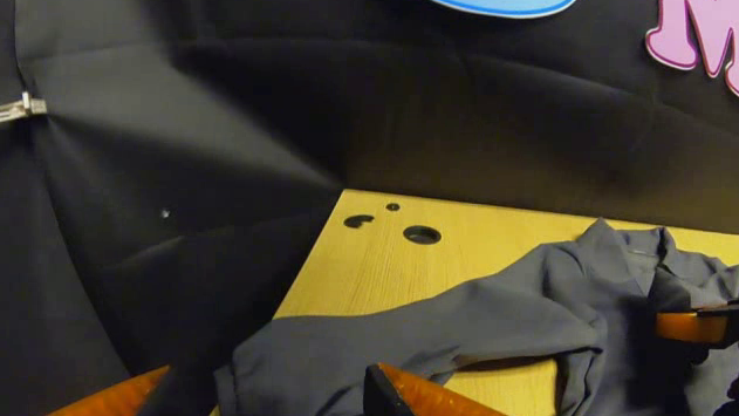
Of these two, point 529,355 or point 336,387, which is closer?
point 336,387

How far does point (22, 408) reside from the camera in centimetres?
27.0

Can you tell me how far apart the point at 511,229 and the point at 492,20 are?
338 mm

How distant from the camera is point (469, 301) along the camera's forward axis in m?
0.370

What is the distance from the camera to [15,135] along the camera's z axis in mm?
301

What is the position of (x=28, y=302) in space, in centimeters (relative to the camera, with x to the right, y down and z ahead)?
(-42.9, 14.8, 32.1)

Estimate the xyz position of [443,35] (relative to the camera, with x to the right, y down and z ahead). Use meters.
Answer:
(0.110, -0.249, 0.439)

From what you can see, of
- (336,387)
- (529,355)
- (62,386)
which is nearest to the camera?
(336,387)

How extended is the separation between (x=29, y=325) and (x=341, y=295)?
41.7 centimetres

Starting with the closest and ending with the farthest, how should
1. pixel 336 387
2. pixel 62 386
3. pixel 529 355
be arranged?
pixel 336 387 < pixel 529 355 < pixel 62 386

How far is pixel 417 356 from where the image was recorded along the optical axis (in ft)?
0.958

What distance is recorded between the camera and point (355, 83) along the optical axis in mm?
499

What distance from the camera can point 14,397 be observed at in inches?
10.38

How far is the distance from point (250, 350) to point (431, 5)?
47.9 cm

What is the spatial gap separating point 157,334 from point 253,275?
20.0cm

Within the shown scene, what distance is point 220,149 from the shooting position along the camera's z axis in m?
0.516

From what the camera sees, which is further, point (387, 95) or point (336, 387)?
point (387, 95)

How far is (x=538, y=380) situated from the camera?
0.271 metres

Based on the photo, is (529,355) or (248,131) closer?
(529,355)

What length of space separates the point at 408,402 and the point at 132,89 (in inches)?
20.46

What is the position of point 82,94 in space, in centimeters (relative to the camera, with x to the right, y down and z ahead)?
(-36.8, -17.7, 36.7)

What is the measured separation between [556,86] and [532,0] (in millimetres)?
137

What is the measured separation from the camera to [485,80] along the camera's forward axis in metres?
0.474
